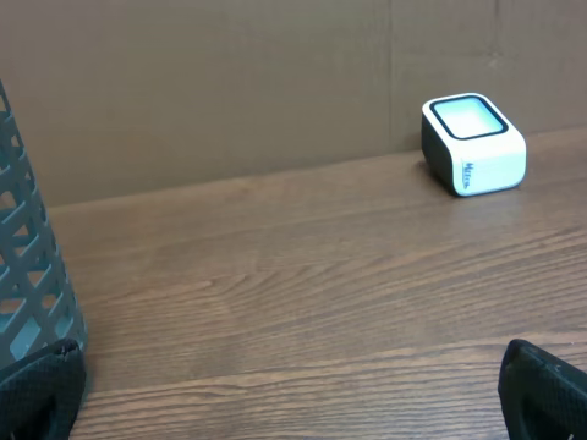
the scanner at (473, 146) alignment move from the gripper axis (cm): 22 right and 5 down
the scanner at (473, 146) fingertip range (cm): 44
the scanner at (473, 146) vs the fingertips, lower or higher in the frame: higher
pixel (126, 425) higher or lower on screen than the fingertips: lower
